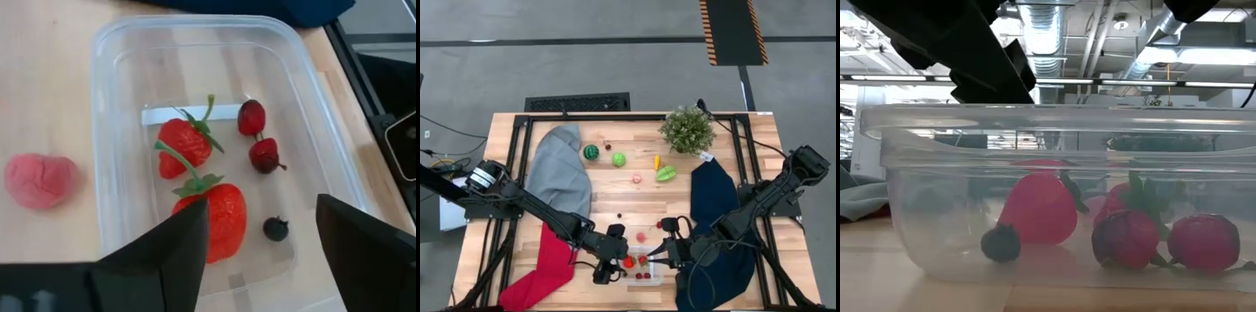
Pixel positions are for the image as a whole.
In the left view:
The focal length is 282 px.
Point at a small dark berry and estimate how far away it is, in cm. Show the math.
Position in the image: (275, 229)
Endpoints: (262, 229), (288, 229)
Apparent span = 288 − 262 = 26 px
Real span ≈ 1.5 cm
Distance from the camera = focal length × real span / apparent span = 282 × 1.5 / 26 = 16.3 cm
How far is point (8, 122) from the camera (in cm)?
16.8
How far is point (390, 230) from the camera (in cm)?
7.3
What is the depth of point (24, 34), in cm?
19.3
